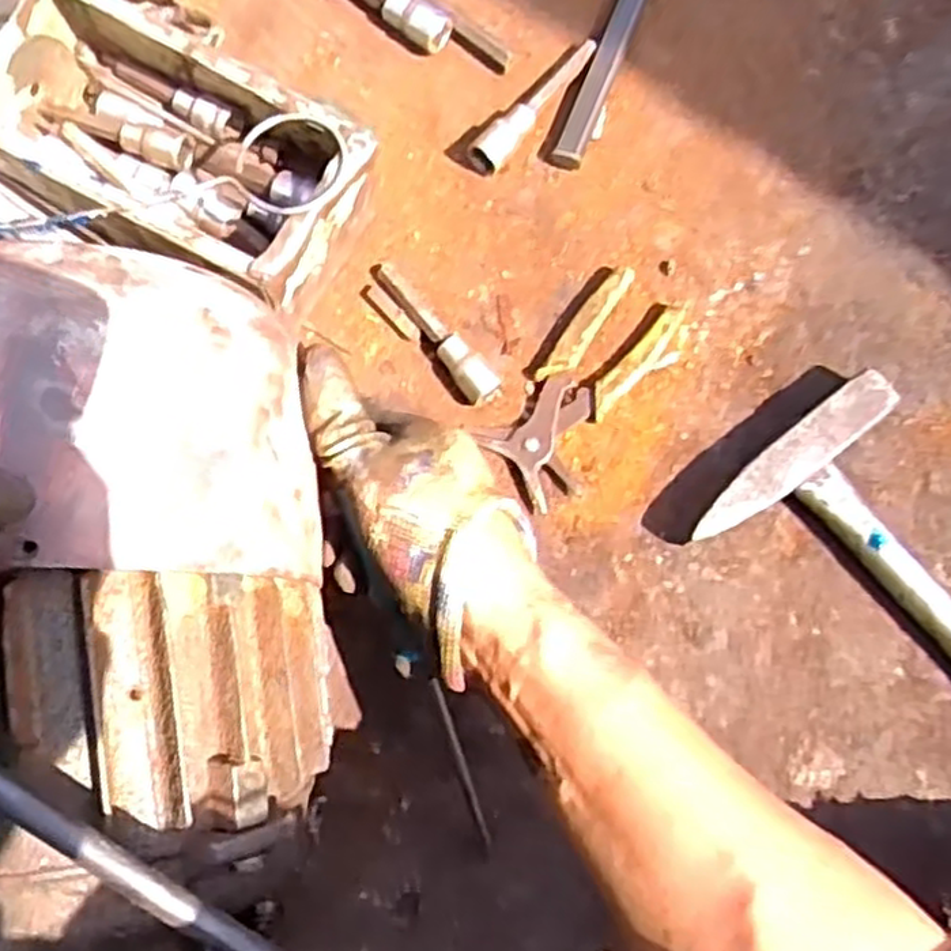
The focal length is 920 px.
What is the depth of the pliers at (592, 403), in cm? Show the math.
Opposite edges: (681, 304), (525, 497)
True size across the line of sight ≈ 13.9 cm
Size in the image = sqrt((681 - 525)^2 + (497 - 304)^2) = 248 px
Distance = focal length * true size / size in the image = 920 * 13.9 / 248 = 51.6 cm
